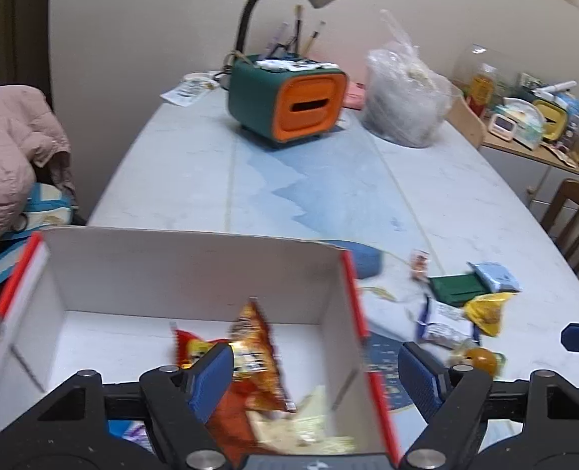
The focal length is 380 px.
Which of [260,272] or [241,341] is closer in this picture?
[241,341]

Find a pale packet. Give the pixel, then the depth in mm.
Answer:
(301, 420), 254 mm

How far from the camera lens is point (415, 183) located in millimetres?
671

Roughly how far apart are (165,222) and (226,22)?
30.27 inches

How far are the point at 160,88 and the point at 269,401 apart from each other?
1.064m

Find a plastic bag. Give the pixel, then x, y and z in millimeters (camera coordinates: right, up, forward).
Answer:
[402, 96], at (237, 299, 739)

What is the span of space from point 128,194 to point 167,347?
0.880 ft

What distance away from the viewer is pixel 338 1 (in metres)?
0.937

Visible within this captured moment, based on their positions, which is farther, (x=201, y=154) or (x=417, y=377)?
(x=201, y=154)

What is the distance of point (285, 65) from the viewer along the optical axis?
617mm

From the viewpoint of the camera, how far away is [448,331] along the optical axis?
0.382m

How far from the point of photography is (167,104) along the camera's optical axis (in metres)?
0.785

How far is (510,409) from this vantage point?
77mm

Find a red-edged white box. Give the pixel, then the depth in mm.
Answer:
[190,272], 328 mm

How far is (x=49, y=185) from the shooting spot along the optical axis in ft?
2.952

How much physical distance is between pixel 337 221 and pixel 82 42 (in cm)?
100.8

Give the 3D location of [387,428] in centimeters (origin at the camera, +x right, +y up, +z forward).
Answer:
(5.9, -11.8, 20.2)

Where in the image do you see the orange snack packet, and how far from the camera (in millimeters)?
(253, 351), 276 millimeters

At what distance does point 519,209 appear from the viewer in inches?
26.64

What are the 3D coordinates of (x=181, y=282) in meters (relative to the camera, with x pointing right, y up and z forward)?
(-0.100, -0.042, 0.333)

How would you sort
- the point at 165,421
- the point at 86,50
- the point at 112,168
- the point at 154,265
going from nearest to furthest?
the point at 165,421 → the point at 154,265 → the point at 86,50 → the point at 112,168
